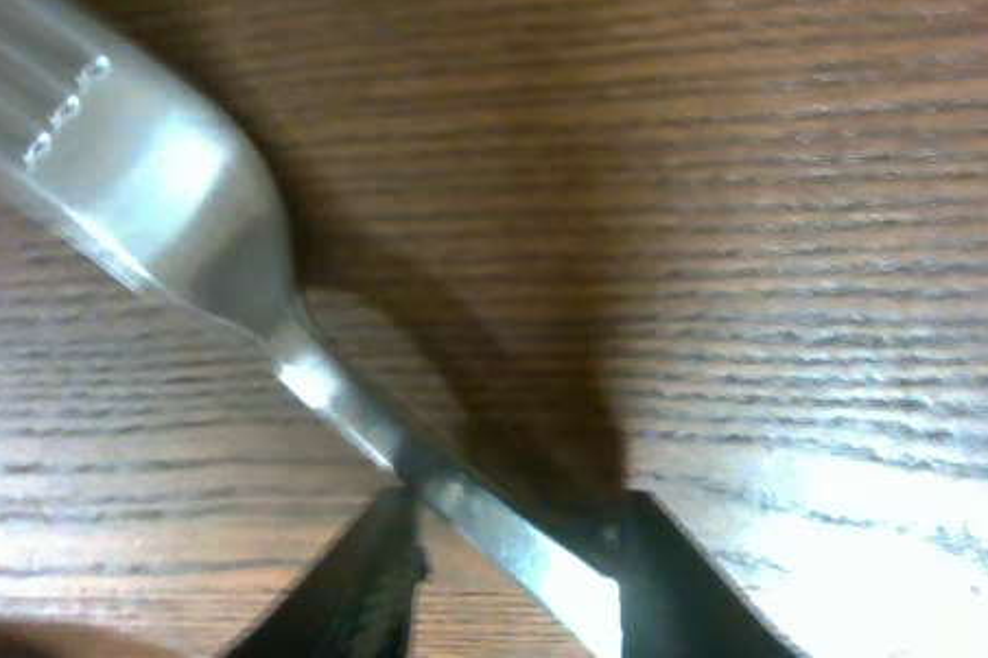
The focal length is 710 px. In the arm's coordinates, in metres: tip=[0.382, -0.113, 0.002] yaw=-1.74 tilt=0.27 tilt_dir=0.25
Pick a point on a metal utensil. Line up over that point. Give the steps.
Metal utensil: pixel (18, 88)
Going straight down, the gripper lands at: (511, 507)
Gap right in the picture ≈ -0.061 m
Gap up in the picture ≈ 0.056 m
Picture right, in the arm's axes = (cos(yaw), sin(yaw)) = (cos(-1.74), sin(-1.74)) = (-0.168, -0.986)
Picture up, in the arm's axes = (-sin(yaw), cos(yaw)) = (0.986, -0.168)
Move = gap right · picture right + gap up · picture up = -0.061 · (-0.168, -0.986) + 0.056 · (0.986, -0.168) = (0.065, 0.051) m
Target = tip + move = (0.382, -0.113) + (0.065, 0.051) = (0.447, -0.062) m
Length of the move = √(0.065² + 0.051²) = 0.083 m
Lined up already (within 0.02 m)? 0.083 ≥ 0.02, so no
